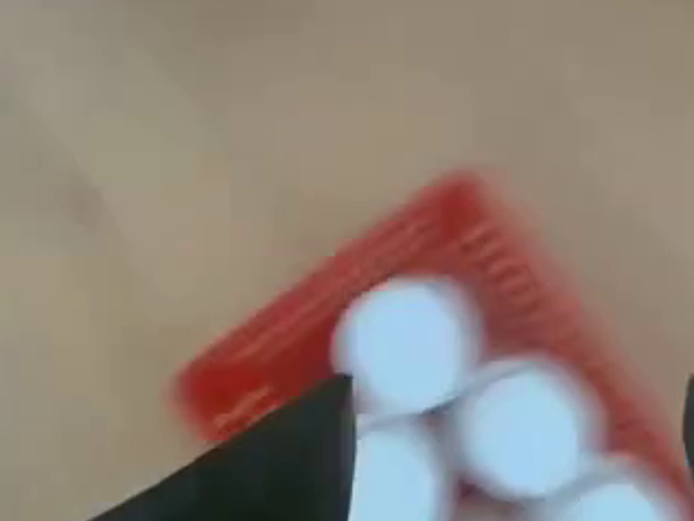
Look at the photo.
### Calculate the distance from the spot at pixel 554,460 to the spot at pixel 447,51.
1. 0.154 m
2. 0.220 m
1

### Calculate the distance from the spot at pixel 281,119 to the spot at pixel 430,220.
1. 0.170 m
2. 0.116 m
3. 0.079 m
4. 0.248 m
3

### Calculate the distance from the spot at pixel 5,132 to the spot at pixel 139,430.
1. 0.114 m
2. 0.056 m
1

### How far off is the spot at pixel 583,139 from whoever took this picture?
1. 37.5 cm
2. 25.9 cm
2

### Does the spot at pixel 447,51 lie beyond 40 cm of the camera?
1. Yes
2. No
2

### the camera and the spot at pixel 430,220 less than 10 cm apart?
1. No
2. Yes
1

